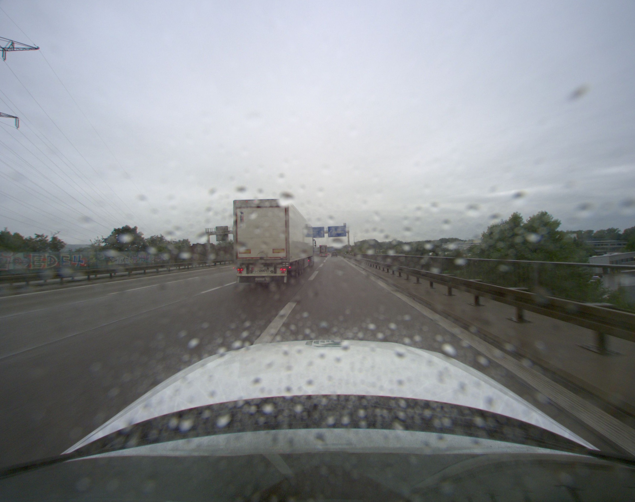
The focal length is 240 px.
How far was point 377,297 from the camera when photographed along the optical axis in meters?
7.74

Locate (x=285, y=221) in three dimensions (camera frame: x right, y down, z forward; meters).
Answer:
(-1.34, -1.24, 10.08)

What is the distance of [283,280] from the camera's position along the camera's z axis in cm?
993

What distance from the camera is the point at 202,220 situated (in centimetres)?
980

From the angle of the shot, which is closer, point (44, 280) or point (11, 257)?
point (44, 280)

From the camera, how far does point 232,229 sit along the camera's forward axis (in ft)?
217

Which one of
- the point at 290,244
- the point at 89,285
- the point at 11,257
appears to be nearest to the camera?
the point at 290,244

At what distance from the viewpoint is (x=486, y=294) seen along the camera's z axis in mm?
4825

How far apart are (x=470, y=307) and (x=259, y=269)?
7539 millimetres

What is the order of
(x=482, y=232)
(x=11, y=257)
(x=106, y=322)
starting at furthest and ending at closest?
1. (x=482, y=232)
2. (x=11, y=257)
3. (x=106, y=322)

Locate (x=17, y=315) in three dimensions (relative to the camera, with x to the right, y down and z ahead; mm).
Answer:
(-8131, 1724, 6649)

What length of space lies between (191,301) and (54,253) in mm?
35068

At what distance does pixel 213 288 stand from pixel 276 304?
4151mm

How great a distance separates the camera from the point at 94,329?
518 cm

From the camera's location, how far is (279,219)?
32.5ft

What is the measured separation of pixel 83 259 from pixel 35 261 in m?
5.28

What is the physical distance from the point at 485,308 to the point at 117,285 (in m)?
16.4

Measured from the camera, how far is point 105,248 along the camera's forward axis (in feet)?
150

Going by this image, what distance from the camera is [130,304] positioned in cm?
773

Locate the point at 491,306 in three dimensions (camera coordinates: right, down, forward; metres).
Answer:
(4.09, 1.30, 5.54)

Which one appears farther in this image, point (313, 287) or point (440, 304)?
point (313, 287)

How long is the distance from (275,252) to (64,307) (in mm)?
6719

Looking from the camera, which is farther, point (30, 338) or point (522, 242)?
point (522, 242)
